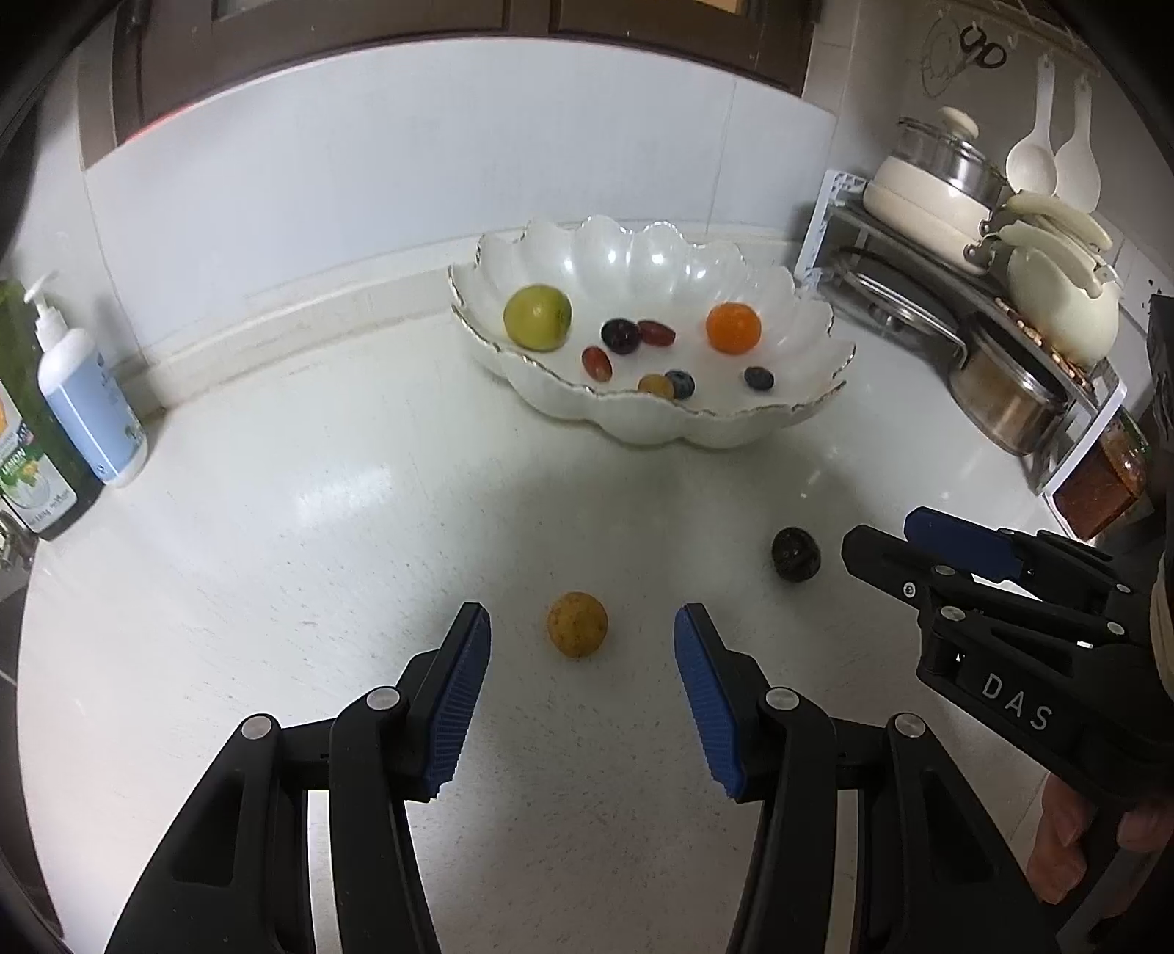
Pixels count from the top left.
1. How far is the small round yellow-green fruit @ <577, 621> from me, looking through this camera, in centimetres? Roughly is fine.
Around 18 cm.
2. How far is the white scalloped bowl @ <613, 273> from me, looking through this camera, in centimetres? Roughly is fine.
Around 37 cm.
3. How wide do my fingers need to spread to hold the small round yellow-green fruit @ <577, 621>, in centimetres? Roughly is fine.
3 cm, roughly.
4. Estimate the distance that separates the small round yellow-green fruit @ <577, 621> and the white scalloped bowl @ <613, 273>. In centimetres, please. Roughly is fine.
approx 32 cm
